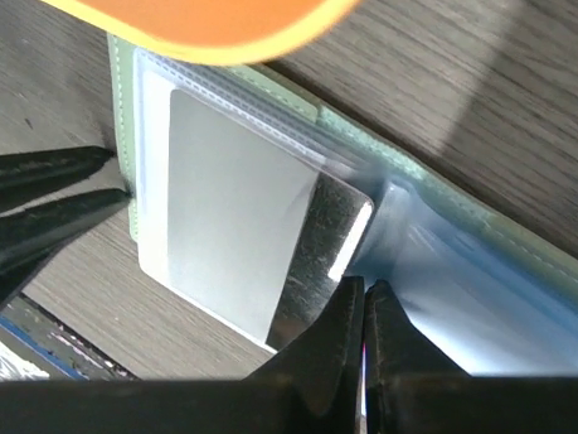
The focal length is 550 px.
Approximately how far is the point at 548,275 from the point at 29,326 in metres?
0.352

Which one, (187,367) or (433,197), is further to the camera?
(187,367)

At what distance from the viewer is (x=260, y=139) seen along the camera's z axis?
0.133 meters

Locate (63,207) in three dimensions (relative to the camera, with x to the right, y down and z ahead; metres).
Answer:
(-0.065, -0.003, 0.172)

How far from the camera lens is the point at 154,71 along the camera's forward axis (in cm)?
14.1

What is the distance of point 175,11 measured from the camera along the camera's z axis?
0.078m

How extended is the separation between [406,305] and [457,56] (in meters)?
0.067

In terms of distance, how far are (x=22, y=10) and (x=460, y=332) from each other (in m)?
0.151

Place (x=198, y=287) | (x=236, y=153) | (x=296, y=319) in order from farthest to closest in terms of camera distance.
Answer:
(x=198, y=287)
(x=296, y=319)
(x=236, y=153)

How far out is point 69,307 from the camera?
12.33 inches

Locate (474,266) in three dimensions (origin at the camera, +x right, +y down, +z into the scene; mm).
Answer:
(42, 11, 120)

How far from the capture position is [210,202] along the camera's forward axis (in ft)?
0.513

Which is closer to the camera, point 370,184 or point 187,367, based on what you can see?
point 370,184

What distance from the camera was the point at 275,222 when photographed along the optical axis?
14.6cm

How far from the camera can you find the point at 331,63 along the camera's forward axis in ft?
0.375

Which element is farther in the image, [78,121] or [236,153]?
[78,121]

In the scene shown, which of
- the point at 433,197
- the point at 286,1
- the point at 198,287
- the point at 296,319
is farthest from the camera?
the point at 198,287

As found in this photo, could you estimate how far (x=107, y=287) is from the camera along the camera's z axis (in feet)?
0.868

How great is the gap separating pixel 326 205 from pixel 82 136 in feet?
0.328

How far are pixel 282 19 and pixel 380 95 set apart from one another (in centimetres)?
4.9

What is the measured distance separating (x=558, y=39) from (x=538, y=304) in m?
0.059

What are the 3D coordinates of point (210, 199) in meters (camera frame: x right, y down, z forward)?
(-0.021, -0.005, 0.156)

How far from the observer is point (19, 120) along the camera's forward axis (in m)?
0.210
